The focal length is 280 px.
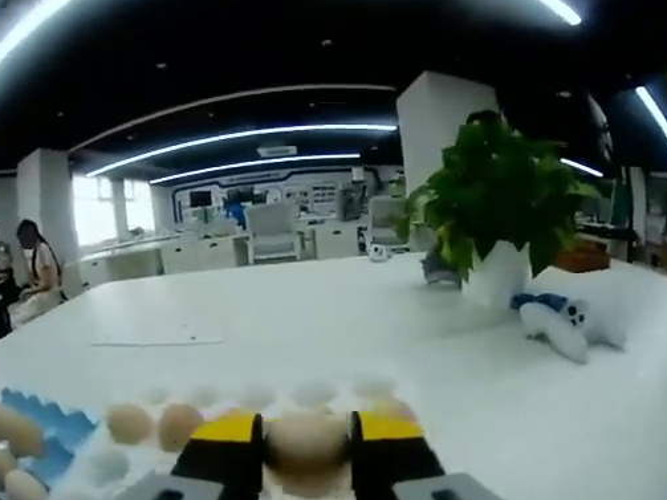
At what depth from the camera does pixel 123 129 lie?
3.166m

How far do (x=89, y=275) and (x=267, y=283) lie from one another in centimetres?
306.0

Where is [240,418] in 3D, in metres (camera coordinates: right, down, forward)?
(-0.033, 0.061, 0.084)

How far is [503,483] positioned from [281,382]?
24.7cm

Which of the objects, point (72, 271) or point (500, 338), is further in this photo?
point (72, 271)

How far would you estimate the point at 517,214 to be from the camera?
1.161 feet

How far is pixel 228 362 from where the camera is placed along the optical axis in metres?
0.322

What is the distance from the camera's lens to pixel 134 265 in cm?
275.4

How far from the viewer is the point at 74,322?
44.9cm

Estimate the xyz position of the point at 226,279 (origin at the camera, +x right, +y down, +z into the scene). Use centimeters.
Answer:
(-32.7, 8.5, 80.1)

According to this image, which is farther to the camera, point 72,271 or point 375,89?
point 375,89

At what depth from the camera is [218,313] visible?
509 mm

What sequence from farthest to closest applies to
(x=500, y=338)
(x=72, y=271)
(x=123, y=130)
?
(x=123, y=130) → (x=72, y=271) → (x=500, y=338)

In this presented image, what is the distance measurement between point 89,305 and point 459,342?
3.085 ft

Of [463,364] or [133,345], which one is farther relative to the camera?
[133,345]

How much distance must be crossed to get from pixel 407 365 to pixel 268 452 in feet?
0.826

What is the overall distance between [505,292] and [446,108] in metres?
2.970

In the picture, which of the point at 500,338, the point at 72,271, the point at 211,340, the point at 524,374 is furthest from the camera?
the point at 72,271

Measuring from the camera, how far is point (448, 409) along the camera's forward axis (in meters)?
0.216

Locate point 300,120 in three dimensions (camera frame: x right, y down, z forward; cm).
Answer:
(-54.2, -235.4, 459.7)

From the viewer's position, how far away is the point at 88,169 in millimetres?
3687

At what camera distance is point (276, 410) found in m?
0.197

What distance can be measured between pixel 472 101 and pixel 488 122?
3.153 metres
